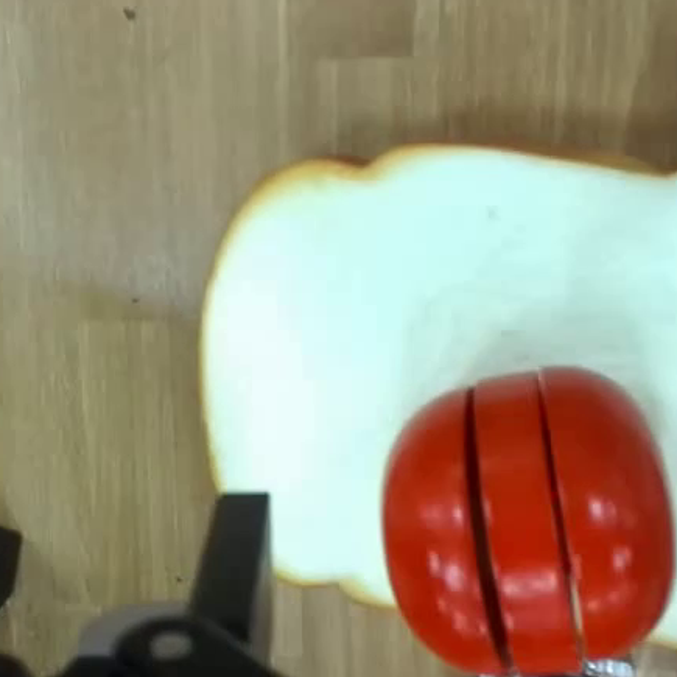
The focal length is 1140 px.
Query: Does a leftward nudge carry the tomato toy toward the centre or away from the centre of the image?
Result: toward the centre
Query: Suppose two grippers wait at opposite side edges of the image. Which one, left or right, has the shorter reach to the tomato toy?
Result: right
